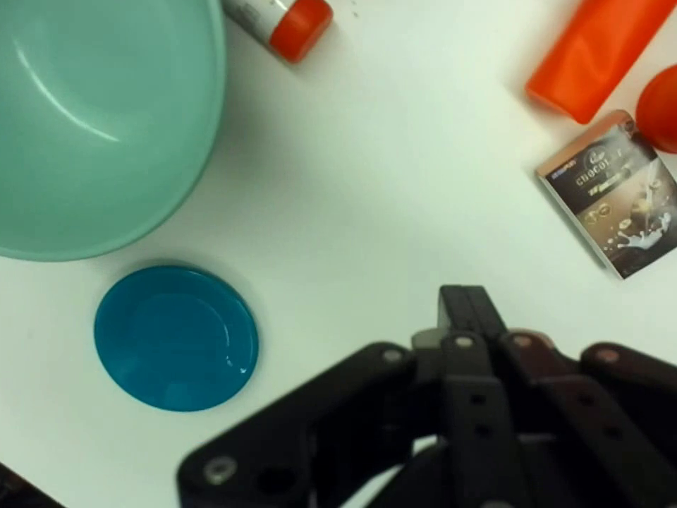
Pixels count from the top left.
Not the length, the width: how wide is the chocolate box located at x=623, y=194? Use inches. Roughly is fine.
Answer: 2 in
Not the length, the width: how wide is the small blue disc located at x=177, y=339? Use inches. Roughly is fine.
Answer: 4 in
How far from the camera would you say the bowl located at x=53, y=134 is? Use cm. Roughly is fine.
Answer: 27 cm
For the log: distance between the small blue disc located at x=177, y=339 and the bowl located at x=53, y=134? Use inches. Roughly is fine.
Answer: 5 in
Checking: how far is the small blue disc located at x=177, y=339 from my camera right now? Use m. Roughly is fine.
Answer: 0.32 m
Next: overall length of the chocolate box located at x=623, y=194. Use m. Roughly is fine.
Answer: 0.08 m
